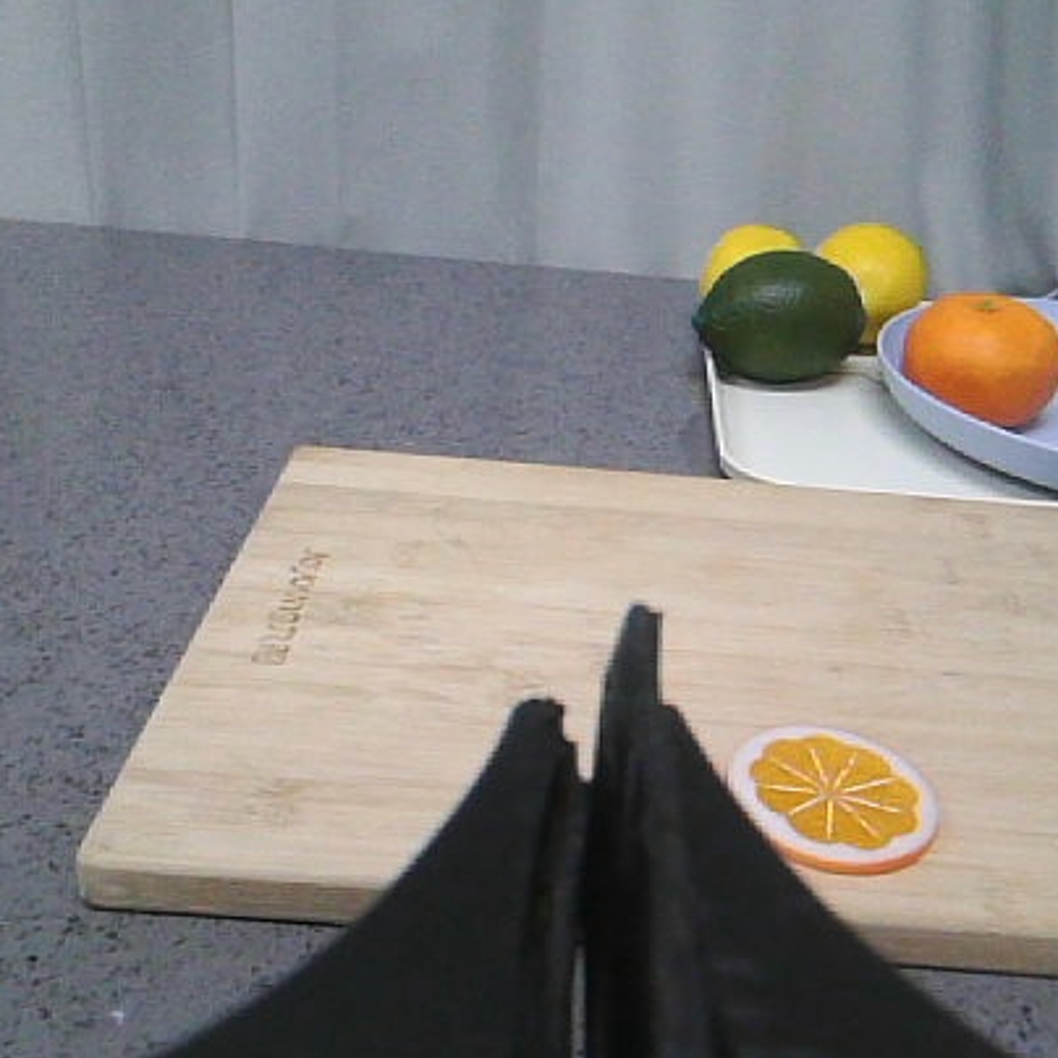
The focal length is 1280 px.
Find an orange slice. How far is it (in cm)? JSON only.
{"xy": [844, 807], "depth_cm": 35.3}
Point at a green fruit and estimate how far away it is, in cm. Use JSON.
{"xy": [784, 318], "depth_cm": 63.9}
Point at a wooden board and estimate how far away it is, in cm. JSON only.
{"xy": [407, 593], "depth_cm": 43.8}
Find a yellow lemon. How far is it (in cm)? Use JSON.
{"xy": [883, 257], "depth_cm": 70.7}
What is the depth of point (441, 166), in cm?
80.2
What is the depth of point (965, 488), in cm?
58.3
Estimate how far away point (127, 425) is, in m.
0.573
